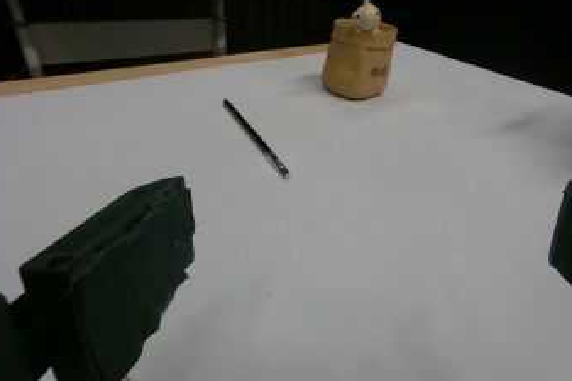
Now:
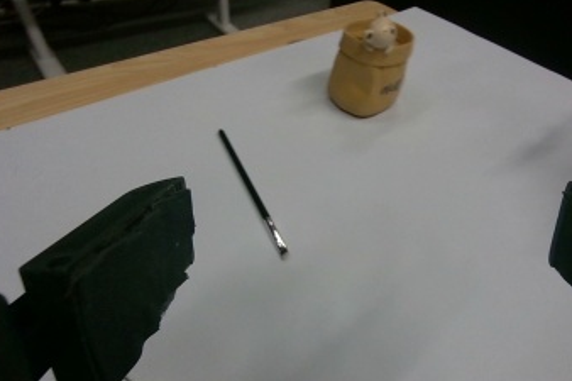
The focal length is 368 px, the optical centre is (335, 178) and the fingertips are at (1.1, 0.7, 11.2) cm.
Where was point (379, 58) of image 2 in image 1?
[367, 40]
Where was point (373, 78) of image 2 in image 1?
[362, 59]
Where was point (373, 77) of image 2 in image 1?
[362, 57]
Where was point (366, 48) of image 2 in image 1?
[355, 30]
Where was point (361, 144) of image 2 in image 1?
[354, 122]
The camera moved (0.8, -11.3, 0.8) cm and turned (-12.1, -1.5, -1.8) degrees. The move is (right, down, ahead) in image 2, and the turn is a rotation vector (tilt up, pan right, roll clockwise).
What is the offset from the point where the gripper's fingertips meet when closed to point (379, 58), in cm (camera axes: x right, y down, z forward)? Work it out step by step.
In image 1: (367, 40)
Lens distortion: small
With the camera's turn undone = (367, 40) rotated by (12.1, 1.5, 1.8) degrees = (387, -57)
Shift in y = -57 - 58 = -115 px
Pixels from centre = -57 - 178 = -235 px
Depth = (focal length × move down - pixels from centre × move ahead) / shift = (368 × (-11.3) - (-235) × 0.8) / (-115) = (-4158.4 - (-188)) / (-115) = -3970.4 / (-115) = 34.5 cm
Right of the camera = (x - centre x) × depth / focal length = (379 - 335) × 34.5 / 368 = 4.1 cm
Down from the camera = (y - centre y) × depth / focal length = (58 - 178) × 34.5 / 368 = -11.2 cm
Offset = (right, down, depth) - fingertips = (4.1, -11.2, 34.5) - (1.1, 0.7, 11.2) = (3.0, -11.9, 23.3) cm
Would closing now pinch that exact spot? no
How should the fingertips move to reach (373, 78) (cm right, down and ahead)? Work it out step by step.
In image 1: (362, 59)
Lens distortion: small
With the camera's turn undone = (362, 59) rotated by (12.1, 1.5, 1.8) degrees = (380, -34)
Shift in y = -34 - 78 = -112 px
Pixels from centre = -34 - 178 = -212 px
Depth = (focal length × move down - pixels from centre × move ahead) / shift = (368 × (-11.3) - (-212) × 0.8) / (-112) = (-4158.4 - (-169.6)) / (-112) = -3988.8 / (-112) = 35.6 cm
Right of the camera = (x - centre x) × depth / focal length = (373 - 335) × 35.6 / 368 = 3.7 cm
Down from the camera = (y - centre y) × depth / focal length = (78 - 178) × 35.6 / 368 = -9.7 cm
Offset = (right, down, depth) - fingertips = (3.7, -9.7, 35.6) - (1.1, 0.7, 11.2) = (2.6, -10.4, 24.4) cm
Would closing now pinch that exact spot? no
